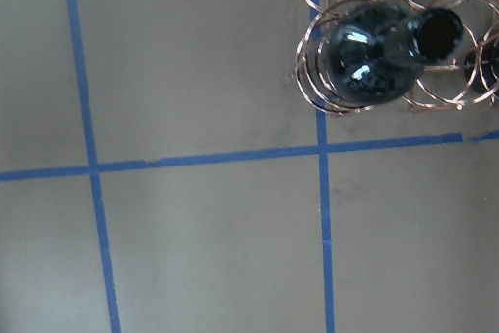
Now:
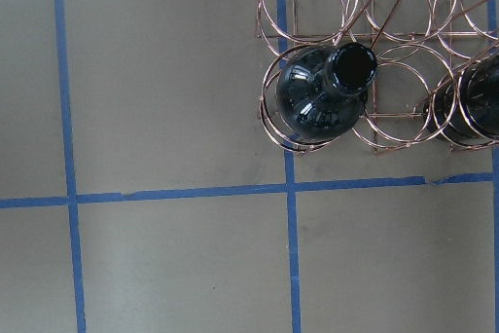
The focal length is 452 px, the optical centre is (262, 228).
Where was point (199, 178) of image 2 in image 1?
[226, 142]
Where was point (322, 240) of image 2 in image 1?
[355, 202]
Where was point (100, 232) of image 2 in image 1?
[125, 201]
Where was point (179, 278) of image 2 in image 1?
[209, 246]
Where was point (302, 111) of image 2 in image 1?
[353, 75]
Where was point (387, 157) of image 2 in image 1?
[425, 114]
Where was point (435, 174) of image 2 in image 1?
[473, 131]
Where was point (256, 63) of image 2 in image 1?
[286, 15]
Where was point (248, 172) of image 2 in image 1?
[278, 134]
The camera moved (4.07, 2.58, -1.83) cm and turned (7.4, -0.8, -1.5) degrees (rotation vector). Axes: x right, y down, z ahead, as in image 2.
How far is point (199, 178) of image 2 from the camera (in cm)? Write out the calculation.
In image 1: (226, 142)
Lens distortion: small
With the camera's turn undone = (226, 142) rotated by (-7.4, 0.8, 1.5) degrees = (234, 201)
Disparity in x = 234 - 199 = 35 px
Pixels from centre = 234 - 262 = -28 px
Depth = (focal length * move right - pixels from centre * move ahead) / disparity = (452 * 4.07 - (-28) * (-1.83)) / 35 = (1839.64 - 51.24) / 35 = 1788.4 / 35 = 51.1 cm
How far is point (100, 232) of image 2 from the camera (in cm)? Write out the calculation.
In image 1: (125, 201)
Lens distortion: small
With the camera's turn undone = (125, 201) rotated by (-7.4, 0.8, 1.5) degrees = (132, 256)
Disparity in x = 132 - 100 = 32 px
Pixels from centre = 132 - 262 = -130 px
Depth = (focal length * move right - pixels from centre * move ahead) / disparity = (452 * 4.07 - (-130) * (-1.83)) / 32 = (1839.64 - 237.9) / 32 = 1601.74 / 32 = 50.1 cm
